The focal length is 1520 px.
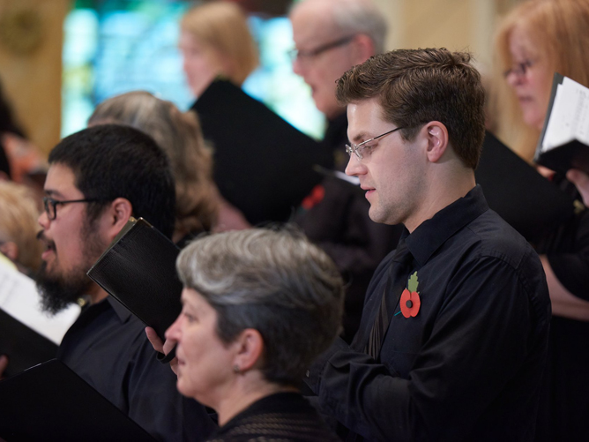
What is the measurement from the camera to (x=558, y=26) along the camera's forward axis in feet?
16.9

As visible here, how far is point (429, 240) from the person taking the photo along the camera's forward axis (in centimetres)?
343

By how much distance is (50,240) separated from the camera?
4.82 meters

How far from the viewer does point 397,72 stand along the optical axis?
3.40 meters

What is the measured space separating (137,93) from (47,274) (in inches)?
60.7

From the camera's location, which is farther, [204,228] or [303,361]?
[204,228]

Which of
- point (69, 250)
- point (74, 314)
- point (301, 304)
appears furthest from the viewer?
point (74, 314)

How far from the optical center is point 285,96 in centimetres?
1542

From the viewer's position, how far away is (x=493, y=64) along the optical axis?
647cm

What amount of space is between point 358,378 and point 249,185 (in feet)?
11.5

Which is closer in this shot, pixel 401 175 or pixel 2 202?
pixel 401 175

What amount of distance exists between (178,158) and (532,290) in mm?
2903

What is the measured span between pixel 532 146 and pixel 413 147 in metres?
2.42

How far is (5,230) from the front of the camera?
21.2ft

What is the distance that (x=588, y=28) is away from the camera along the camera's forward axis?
5137 mm

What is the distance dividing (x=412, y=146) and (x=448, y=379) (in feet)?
2.10

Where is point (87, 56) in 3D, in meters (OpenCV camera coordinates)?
(-1.94, -1.55, 14.23)

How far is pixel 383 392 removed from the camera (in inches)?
122

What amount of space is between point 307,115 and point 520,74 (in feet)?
33.1

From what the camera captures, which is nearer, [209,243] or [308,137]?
[209,243]

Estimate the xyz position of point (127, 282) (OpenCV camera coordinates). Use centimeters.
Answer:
(-40, 15, 366)

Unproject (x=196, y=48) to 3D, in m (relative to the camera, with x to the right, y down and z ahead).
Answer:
(-0.57, -0.99, 8.73)

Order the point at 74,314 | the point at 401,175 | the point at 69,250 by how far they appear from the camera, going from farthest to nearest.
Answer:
the point at 74,314
the point at 69,250
the point at 401,175
